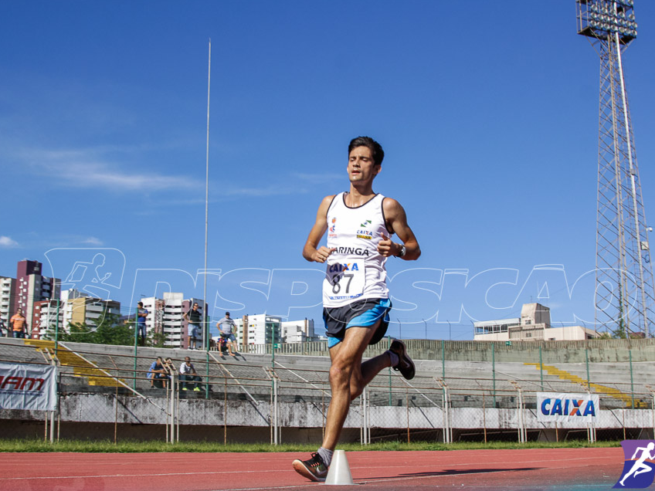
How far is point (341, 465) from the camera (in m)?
3.89
